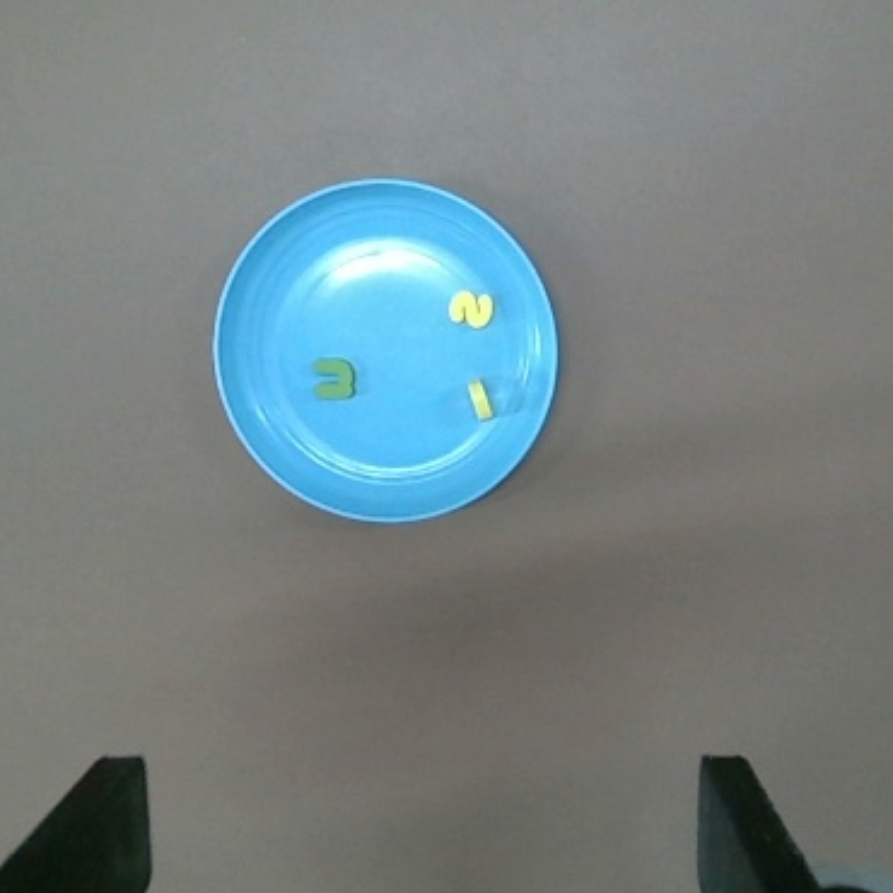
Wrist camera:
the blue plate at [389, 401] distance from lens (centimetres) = 55.9
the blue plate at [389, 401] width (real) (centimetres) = 19.6
